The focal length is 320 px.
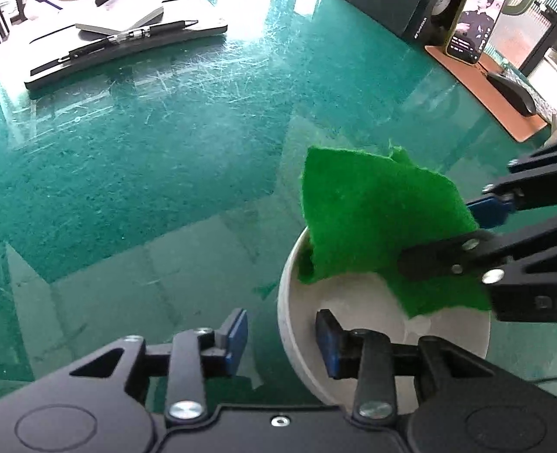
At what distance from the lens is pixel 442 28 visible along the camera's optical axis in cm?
39.6

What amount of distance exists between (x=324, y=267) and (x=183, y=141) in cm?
14.4

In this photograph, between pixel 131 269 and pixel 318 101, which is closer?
pixel 131 269

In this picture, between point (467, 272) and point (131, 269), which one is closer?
point (467, 272)

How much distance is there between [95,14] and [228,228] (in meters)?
0.31

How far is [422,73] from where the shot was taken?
14.27 inches

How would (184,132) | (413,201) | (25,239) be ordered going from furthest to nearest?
(184,132), (25,239), (413,201)

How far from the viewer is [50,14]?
271mm

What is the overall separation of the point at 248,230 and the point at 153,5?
299 mm

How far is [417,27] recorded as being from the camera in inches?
15.02

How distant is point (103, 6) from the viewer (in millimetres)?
272

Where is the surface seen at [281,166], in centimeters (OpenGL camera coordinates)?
(0.2, 4.3, -22.9)

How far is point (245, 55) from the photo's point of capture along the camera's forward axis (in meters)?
0.29

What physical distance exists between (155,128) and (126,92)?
2.33 inches

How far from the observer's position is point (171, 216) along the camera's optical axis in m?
0.19

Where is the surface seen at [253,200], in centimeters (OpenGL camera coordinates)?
(-1.7, 1.7, -21.0)

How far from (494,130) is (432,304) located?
32.4 cm

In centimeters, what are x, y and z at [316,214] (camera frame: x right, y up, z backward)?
(1.6, 0.5, -13.9)

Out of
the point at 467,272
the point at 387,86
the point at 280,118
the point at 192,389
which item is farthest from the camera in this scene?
the point at 387,86

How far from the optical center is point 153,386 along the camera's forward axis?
13.8 centimetres

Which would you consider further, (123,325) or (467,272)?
(123,325)

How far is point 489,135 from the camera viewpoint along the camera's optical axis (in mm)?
332

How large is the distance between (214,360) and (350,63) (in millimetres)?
340
